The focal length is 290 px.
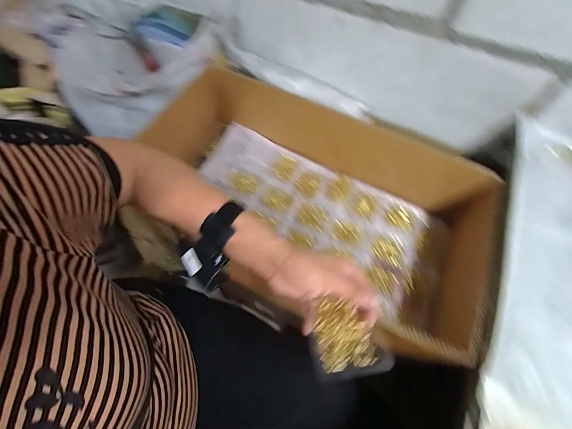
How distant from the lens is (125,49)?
63.4cm

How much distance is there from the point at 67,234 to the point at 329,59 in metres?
0.575

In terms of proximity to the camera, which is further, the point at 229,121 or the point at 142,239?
the point at 142,239

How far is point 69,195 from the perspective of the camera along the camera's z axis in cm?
24.3

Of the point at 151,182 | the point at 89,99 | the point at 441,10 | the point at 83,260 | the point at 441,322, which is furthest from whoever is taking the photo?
the point at 89,99

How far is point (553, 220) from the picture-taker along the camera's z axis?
426mm

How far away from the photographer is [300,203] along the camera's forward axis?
622 millimetres

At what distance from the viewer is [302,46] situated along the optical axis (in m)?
0.617

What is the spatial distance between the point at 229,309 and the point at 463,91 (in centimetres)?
64.9

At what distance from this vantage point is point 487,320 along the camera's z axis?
1.247 ft

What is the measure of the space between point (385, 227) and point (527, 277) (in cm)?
25.0

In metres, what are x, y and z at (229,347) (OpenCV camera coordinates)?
(-0.118, 0.280, 0.607)

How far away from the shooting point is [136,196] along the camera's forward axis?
12.58 inches

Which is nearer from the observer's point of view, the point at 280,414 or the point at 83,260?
the point at 83,260

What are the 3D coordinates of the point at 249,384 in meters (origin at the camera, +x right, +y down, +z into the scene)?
(-0.071, 0.332, 0.561)

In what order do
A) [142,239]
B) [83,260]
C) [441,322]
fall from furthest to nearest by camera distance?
[142,239] > [441,322] > [83,260]

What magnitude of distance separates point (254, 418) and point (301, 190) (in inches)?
17.45

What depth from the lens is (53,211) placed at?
0.228 metres

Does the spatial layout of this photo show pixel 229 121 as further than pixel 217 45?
Yes

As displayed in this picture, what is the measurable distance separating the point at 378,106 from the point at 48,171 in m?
0.602

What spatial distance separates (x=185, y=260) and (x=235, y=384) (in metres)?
0.356

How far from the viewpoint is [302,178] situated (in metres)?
0.645

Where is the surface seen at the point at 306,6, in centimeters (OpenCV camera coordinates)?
(4.0, -39.5, 55.4)
